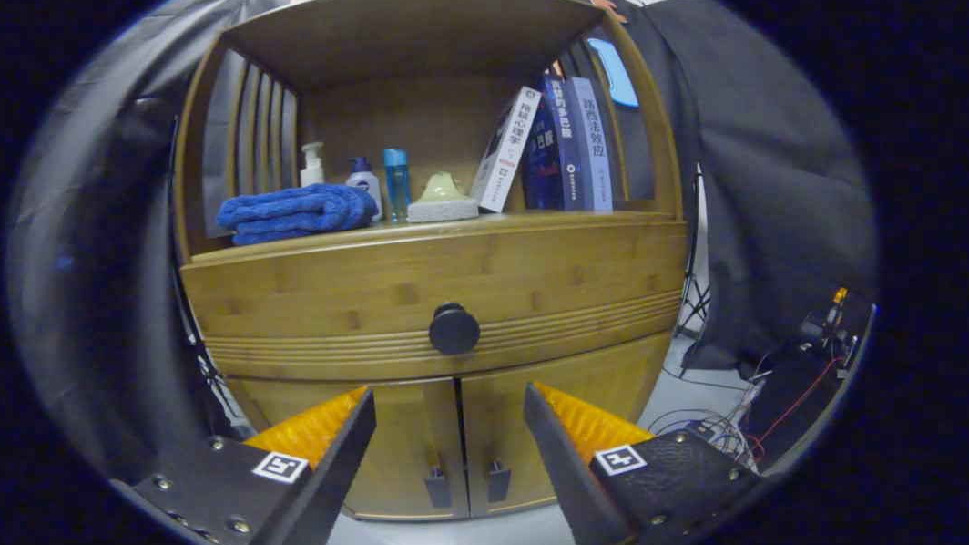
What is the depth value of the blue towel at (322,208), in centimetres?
28.4 cm
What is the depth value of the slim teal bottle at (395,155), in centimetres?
46.3 cm
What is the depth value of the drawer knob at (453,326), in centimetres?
21.3 cm
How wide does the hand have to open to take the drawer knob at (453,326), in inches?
1.4 in
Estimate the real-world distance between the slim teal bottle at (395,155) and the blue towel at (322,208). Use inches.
9.5 in
